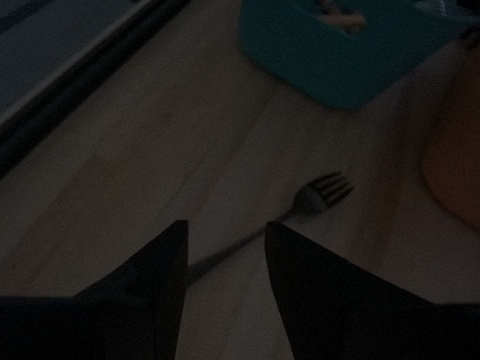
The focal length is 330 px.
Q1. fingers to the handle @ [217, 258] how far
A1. Approx. 12.5 cm.

